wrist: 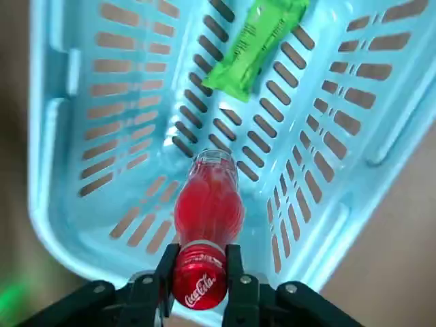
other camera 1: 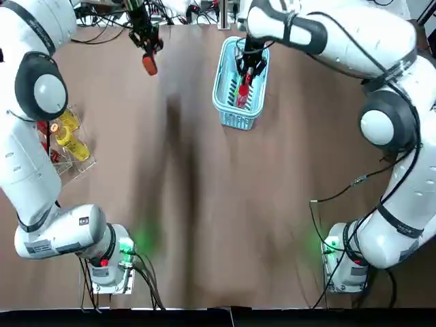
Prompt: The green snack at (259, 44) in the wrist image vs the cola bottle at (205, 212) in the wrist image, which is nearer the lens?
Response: The cola bottle.

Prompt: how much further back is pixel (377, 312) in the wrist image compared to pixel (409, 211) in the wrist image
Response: 6.3 centimetres.

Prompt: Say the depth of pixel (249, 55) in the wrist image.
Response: 26.6 centimetres.

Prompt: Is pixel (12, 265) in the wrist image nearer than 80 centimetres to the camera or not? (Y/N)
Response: Y.

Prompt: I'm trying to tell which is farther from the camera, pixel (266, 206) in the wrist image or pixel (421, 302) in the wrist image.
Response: Pixel (421, 302) in the wrist image.

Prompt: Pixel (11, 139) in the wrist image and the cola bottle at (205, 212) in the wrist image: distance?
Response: 41.0 centimetres.

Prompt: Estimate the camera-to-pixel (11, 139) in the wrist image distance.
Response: 41.2 centimetres.

